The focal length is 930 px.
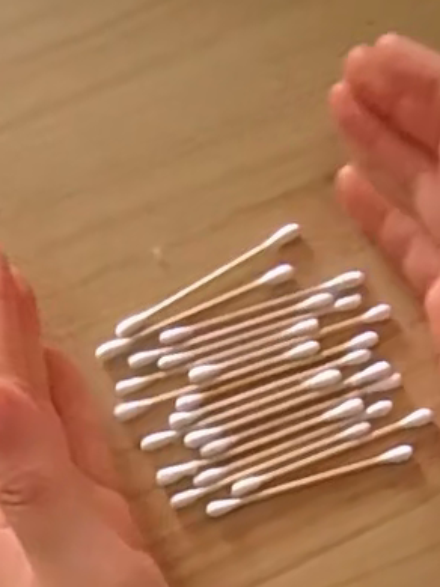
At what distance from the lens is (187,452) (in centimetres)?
31.0

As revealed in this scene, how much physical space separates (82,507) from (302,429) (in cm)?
11.1

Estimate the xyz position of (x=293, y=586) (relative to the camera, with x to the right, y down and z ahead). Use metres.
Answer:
(0.024, 0.098, 0.303)

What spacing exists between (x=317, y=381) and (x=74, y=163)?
0.371 feet

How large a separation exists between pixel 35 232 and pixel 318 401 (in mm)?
113

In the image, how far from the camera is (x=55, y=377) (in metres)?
0.30

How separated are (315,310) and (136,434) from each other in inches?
2.90

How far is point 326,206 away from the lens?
1.061ft

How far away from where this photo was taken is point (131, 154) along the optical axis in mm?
331

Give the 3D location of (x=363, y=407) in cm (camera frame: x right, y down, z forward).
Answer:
(4.9, 3.9, 31.0)

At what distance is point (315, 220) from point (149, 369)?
0.252 feet

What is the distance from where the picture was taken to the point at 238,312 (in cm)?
31.8

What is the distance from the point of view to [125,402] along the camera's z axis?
1.031 ft

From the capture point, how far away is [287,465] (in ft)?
1.01

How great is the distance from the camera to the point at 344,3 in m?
0.34

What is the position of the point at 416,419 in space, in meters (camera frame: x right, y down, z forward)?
(0.067, 0.043, 0.309)

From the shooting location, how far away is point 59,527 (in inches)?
8.47

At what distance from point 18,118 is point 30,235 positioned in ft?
0.14
